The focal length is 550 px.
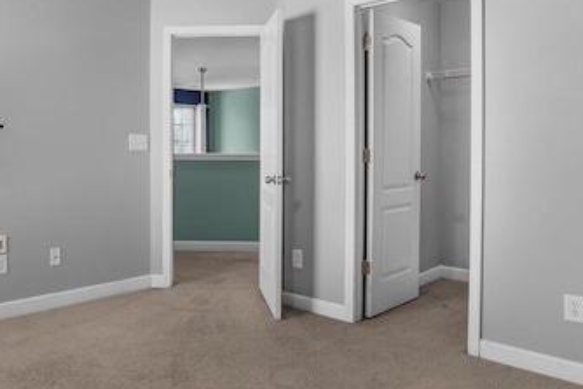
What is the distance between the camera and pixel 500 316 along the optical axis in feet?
10.5

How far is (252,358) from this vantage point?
303cm

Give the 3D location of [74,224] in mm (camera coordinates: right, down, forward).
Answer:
(-1555, 216, 3786)

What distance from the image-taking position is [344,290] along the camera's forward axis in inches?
149

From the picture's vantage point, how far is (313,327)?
362 cm

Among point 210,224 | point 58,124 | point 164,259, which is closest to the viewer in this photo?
point 58,124

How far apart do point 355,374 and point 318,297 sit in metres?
1.02

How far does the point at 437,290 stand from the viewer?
15.4 ft

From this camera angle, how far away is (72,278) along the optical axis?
381cm

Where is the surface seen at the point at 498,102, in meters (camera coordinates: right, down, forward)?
(1.06, -0.50, 3.12)

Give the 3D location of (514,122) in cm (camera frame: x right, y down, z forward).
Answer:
(111, -38, 308)

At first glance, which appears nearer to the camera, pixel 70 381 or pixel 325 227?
pixel 70 381

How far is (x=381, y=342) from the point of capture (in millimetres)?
3404

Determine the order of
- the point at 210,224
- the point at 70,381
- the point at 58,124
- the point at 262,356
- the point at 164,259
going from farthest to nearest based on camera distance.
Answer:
1. the point at 210,224
2. the point at 164,259
3. the point at 58,124
4. the point at 262,356
5. the point at 70,381

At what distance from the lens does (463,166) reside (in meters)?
5.00

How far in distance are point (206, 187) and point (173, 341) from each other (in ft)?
10.9

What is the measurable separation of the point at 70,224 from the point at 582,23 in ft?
10.6

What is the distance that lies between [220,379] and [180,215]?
12.5 ft

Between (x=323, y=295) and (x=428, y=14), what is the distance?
99.7 inches

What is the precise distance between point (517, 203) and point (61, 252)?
283 centimetres

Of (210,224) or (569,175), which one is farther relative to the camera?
(210,224)

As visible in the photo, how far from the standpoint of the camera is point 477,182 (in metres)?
3.21
